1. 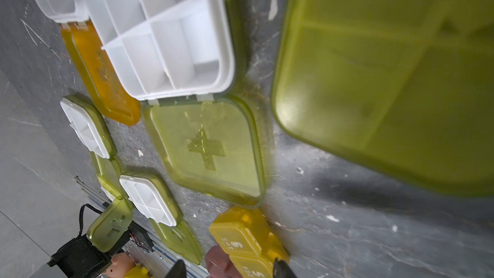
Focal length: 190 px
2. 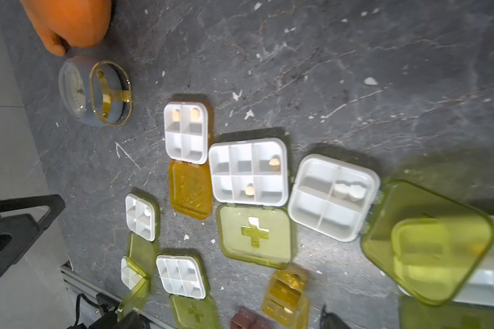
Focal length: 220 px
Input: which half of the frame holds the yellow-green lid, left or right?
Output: right
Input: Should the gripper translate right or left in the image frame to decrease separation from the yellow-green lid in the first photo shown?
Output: left
